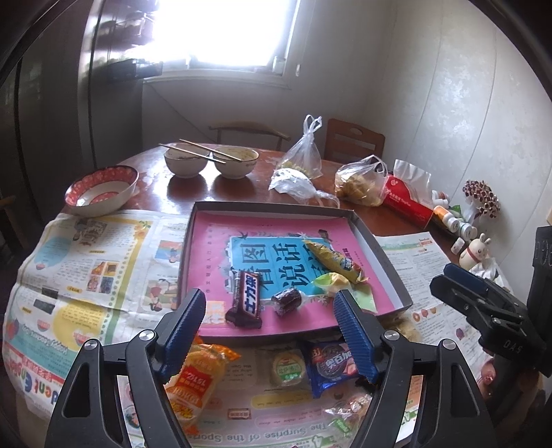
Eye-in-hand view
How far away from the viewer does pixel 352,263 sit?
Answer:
Approx. 29.2 cm
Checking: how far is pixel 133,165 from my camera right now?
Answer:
Approx. 49.4 cm
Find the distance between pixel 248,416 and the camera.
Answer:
Approx. 15.1 cm
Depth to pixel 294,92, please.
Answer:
Approx. 110.7 cm
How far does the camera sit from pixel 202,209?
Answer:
Approx. 34.2 cm
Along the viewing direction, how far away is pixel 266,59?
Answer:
Approx. 99.3 cm
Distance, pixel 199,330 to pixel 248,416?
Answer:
Approx. 10.6 cm
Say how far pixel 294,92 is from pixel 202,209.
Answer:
Approx. 117.5 cm
